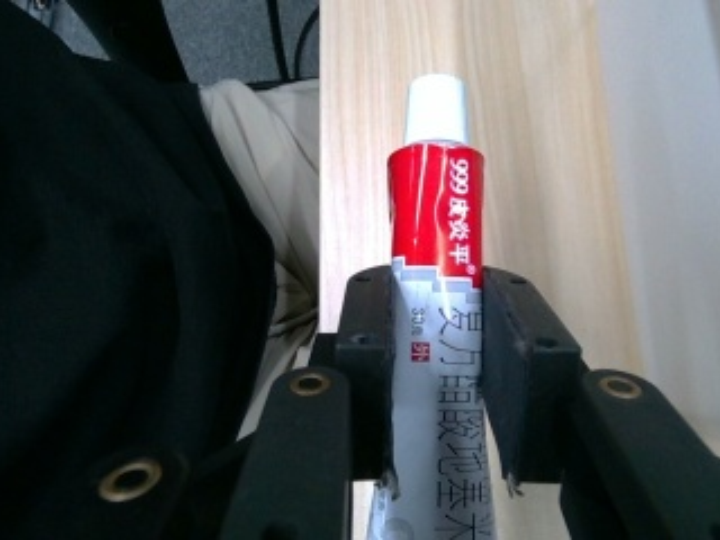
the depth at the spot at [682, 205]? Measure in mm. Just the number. 211
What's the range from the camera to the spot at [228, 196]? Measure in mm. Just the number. 307
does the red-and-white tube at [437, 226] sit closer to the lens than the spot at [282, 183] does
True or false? True.
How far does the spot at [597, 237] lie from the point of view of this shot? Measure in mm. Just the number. 216
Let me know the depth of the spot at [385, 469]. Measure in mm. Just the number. 78
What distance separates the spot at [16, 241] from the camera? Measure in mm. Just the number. 239
